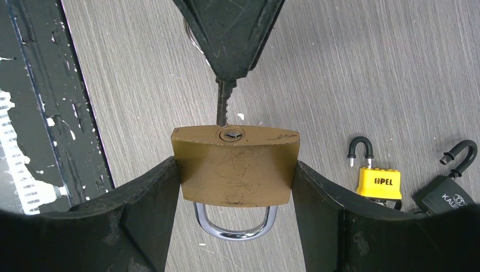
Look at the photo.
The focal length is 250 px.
1. What gripper opening do I need for the brass padlock at [235, 165]? Measure in centimetres. Just the number.
6.5
2. Estimate the real-world distance between the steel shackle at [235, 235] and the yellow padlock at [377, 181]. Measure in centimetres. Just the number.
21.8
3. what is distance of the yellow padlock at [377, 181] to the camera
Measure in centimetres. Just the number.
30.6
4. Camera-wise, the keyhole at [231, 134] or the dark padlock at [450, 192], which is closer?
keyhole
5. Which of the steel shackle at [235, 235] and the brass padlock at [235, 165] is the camera farther from?
steel shackle
